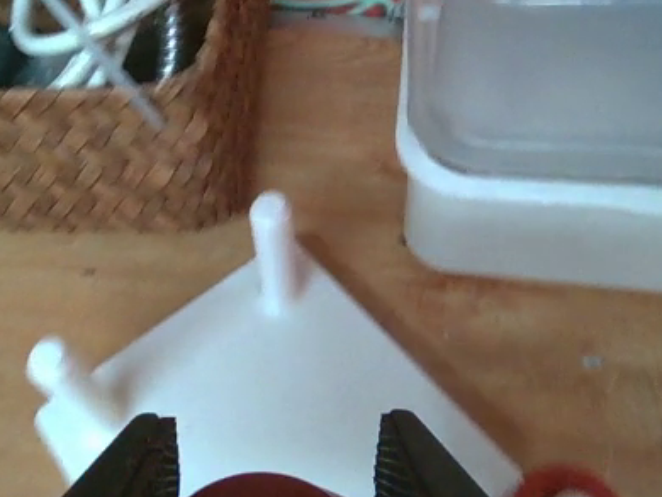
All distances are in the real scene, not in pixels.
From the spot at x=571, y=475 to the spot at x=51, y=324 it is 201 millimetres.
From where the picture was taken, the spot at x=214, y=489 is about 82 millimetres away.
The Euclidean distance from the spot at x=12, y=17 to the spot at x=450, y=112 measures 199 millimetres.
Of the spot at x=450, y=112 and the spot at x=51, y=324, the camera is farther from the spot at x=51, y=324.
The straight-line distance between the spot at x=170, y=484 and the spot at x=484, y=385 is 187 millimetres.
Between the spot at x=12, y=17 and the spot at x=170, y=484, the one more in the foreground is the spot at x=170, y=484.
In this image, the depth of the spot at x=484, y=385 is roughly 257 millimetres.
